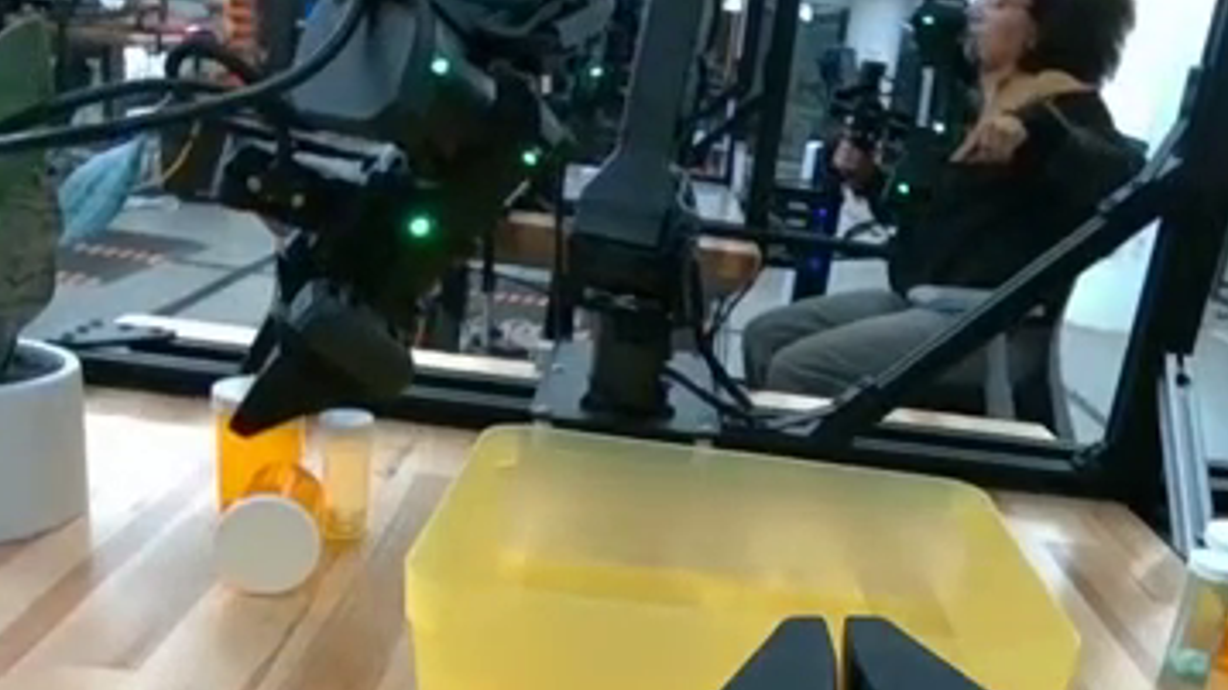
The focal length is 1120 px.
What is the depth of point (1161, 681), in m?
0.56
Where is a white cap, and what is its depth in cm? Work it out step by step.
Position in the image: (269, 544)
Opposite edges: (214, 544), (320, 544)
Span in pixels = 320 − 214 = 106 px
Physical span ≈ 4.7 cm
Distance from the camera = focal length × physical span ÷ span in pixels = 1120 × 4.7 ÷ 106 = 49.7 cm
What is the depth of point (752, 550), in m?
0.59
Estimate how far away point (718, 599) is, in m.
0.57
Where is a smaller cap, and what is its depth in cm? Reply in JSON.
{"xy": [1212, 568], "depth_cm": 55.4}
